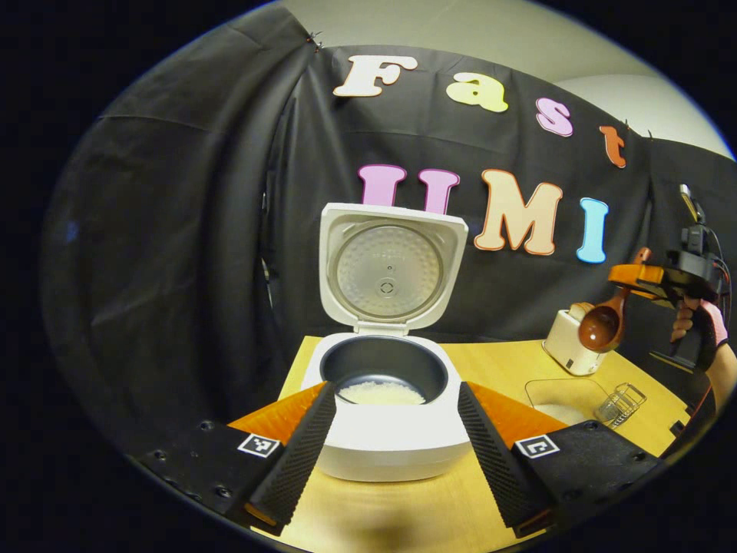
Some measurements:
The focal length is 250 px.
What's the front-to-back distance from the point at column 342, row 452 to the point at column 339, row 312, relative to the camera in inches?
10.1 in

What's the front-to-back distance from the point at column 424, row 352 to the point at column 285, row 240, relative to the camera in inches?
11.2 in

What's the front-to-back distance from the point at column 413, row 371 to the point at column 256, row 293, relative to the camera in inches?
10.6 in

What distance is the point at column 546, row 285 from the camera at in inches?
28.2 in

